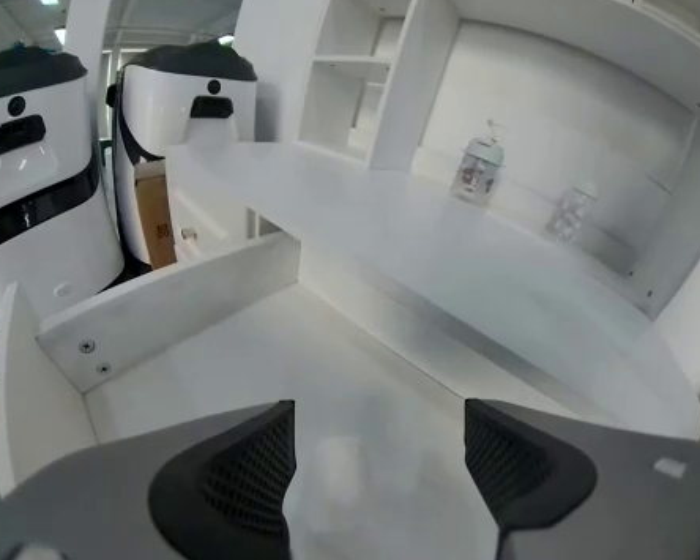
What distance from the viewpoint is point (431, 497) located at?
0.139 m

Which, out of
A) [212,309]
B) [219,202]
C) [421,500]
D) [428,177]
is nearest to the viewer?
[421,500]

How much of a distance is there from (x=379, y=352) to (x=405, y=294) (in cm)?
12.6

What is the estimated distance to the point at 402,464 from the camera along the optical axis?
0.161 m

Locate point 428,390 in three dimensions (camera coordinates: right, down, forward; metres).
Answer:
(0.081, 0.117, 0.227)

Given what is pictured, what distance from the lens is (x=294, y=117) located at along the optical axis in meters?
0.904

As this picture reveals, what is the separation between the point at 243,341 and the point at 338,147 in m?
0.636

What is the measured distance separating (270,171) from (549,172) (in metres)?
0.642

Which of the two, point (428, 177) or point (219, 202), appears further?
point (428, 177)

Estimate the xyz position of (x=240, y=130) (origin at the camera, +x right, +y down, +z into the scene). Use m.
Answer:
(-0.448, -0.594, 0.846)

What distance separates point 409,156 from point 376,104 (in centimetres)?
24.0

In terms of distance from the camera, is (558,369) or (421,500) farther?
(421,500)

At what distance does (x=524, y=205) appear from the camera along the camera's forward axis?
514 mm

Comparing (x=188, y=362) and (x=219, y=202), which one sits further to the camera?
(x=219, y=202)

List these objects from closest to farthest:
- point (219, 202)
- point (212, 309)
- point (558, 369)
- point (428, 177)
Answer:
point (558, 369), point (212, 309), point (219, 202), point (428, 177)

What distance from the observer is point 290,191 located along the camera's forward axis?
28.6cm

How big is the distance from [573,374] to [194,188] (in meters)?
0.514

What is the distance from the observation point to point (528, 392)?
172 mm

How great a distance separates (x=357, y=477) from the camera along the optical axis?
0.150 meters

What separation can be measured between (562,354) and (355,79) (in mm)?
875

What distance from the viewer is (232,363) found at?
0.217 m

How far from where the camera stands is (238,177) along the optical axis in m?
0.302

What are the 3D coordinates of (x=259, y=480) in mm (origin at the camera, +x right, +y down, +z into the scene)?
(-32, 65, 62)
